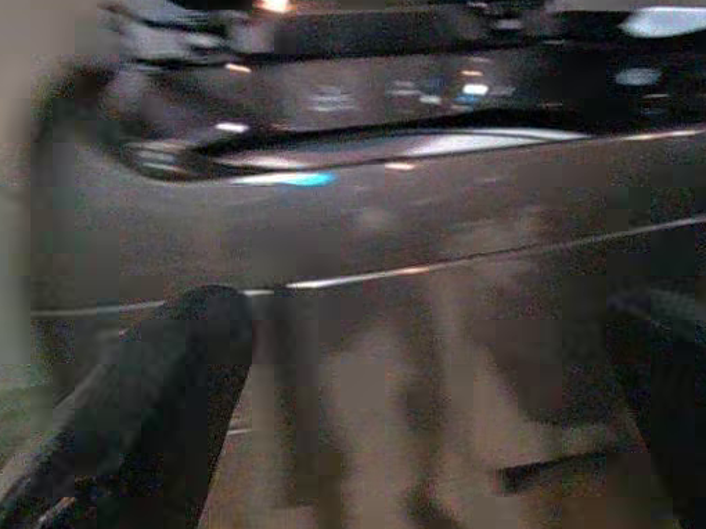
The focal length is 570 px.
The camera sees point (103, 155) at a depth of 23.9 centimetres.
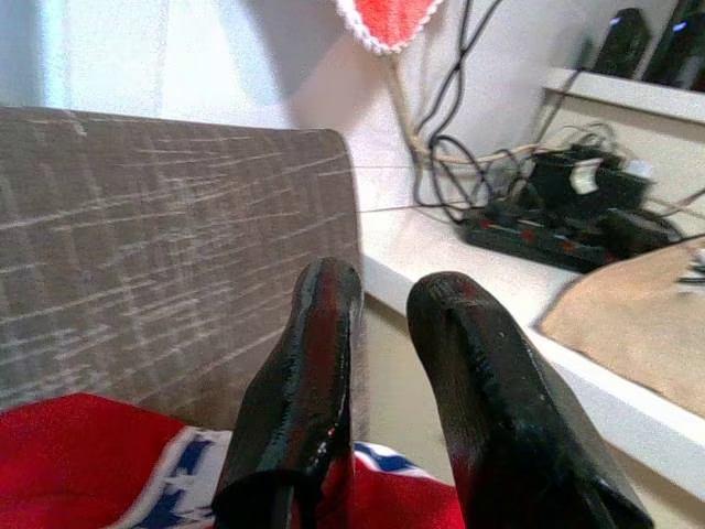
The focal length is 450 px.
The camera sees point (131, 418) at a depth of 20.3 centimetres.
